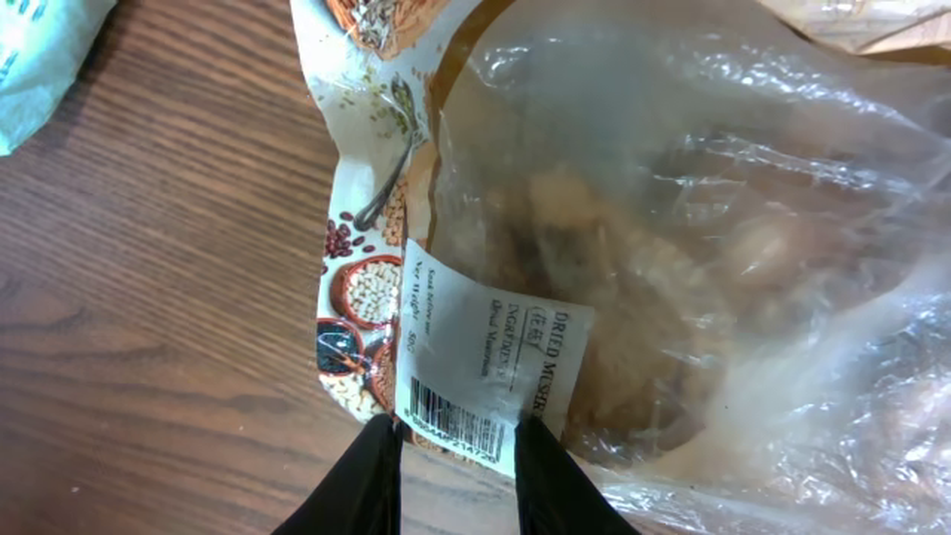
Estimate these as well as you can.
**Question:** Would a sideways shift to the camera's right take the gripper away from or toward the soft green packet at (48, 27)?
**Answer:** Away from

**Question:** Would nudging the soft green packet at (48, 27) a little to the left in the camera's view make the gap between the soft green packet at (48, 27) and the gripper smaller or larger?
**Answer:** Larger

